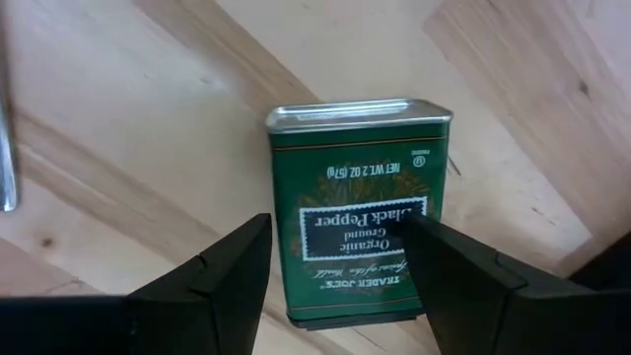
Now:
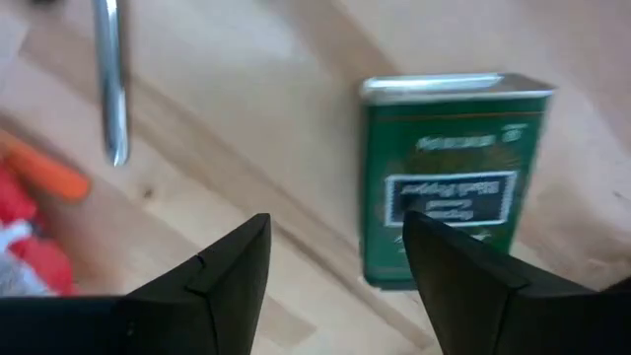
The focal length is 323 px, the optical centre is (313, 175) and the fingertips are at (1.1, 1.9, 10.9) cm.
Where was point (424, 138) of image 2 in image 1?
[331, 167]
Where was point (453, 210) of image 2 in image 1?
[368, 240]
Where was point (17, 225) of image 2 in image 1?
out of view
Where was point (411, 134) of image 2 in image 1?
[318, 164]
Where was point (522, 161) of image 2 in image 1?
[429, 187]
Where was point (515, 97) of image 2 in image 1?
[416, 123]
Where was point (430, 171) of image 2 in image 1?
[341, 201]
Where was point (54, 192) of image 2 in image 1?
out of view
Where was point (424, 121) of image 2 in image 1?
[329, 150]
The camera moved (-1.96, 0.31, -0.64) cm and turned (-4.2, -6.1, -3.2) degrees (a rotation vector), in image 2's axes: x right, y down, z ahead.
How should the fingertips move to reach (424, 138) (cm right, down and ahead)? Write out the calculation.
Same point in image 1: (331, 167)
Lens distortion: small
With the camera's turn undone = (331, 167) rotated by (4.2, 6.1, 3.2) degrees = (367, 145)
Parallax in x = 367 - 424 = -57 px
Pixels from centre = 367 - 313 = 54 px
Depth = (focal length * move right - pixels from centre * move ahead) / parallax = (323 * (-1.96) - 54 * (-0.64)) / (-57) = (-633.08 - (-34.56)) / (-57) = -598.52 / (-57) = 10.5 cm
Right of the camera = (x - centre x) * depth / focal length = (424 - 313) * 10.5 / 323 = 3.6 cm
Down from the camera = (y - centre y) * depth / focal length = (138 - 175) * 10.5 / 323 = -1.2 cm
From the fingertips = (right, down, depth) - fingertips = (3.6, -1.2, 10.5) - (1.1, 1.9, 10.9) = (2.5, -3.1, -0.4) cm
Would the fingertips close on that exact spot? no
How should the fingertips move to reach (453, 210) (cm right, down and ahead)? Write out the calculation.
Same point in image 1: (368, 240)
Lens distortion: small
With the camera's turn undone = (368, 240) rotated by (4.2, 6.1, 3.2) degrees = (400, 221)
Parallax in x = 400 - 453 = -53 px
Pixels from centre = 400 - 313 = 87 px
Depth = (focal length * move right - pixels from centre * move ahead) / parallax = (323 * (-1.96) - 87 * (-0.64)) / (-53) = (-633.08 - (-55.68)) / (-53) = -577.4 / (-53) = 10.9 cm
Right of the camera = (x - centre x) * depth / focal length = (453 - 313) * 10.9 / 323 = 4.7 cm
Down from the camera = (y - centre y) * depth / focal length = (210 - 175) * 10.9 / 323 = 1.2 cm
From the fingertips = (right, down, depth) - fingertips = (4.7, 1.2, 10.9) - (1.1, 1.9, 10.9) = (3.6, -0.7, 0.0) cm
Would the fingertips close on that exact spot? maybe
